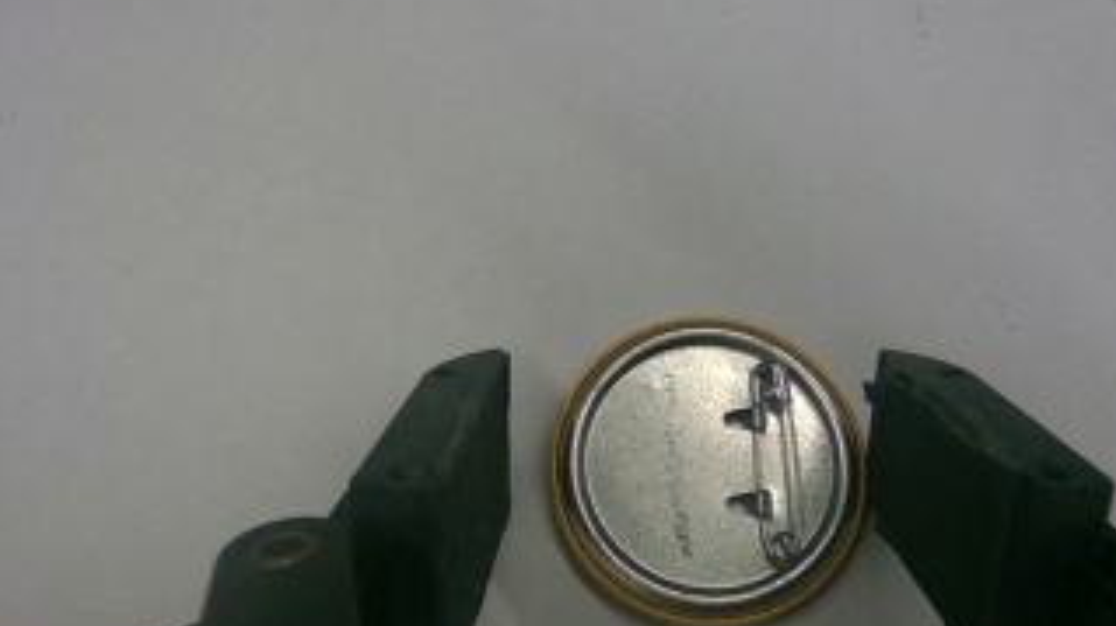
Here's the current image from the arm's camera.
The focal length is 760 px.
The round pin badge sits 11.0 cm from the camera.
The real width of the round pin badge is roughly 4.3 cm.
